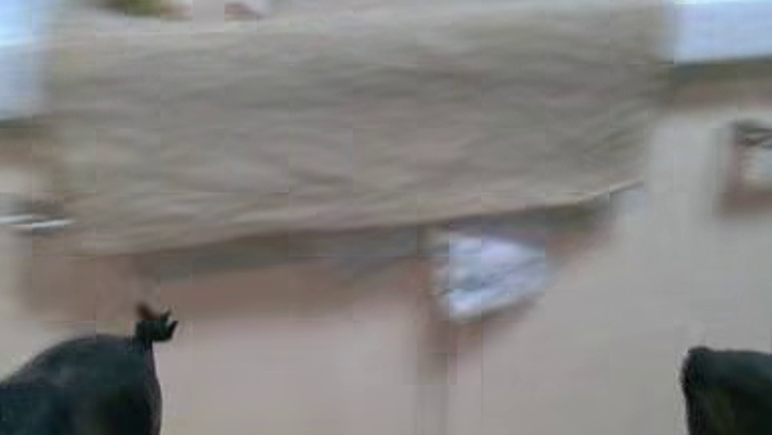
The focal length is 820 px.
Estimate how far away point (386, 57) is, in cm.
40.7
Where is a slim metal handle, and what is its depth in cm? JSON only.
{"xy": [750, 133], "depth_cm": 51.2}
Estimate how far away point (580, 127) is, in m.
0.456
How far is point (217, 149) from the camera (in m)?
0.403
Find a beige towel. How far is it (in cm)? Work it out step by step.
Pixel: (484, 79)
Edge pixels: (44, 123), (658, 43)
Apparent size = √((658 − 44)² + (123 − 43)²) = 619 px
Physical size ≈ 32.4 cm
Depth = focal length × physical size / apparent size = 820 × 32.4 / 619 = 42.9 cm
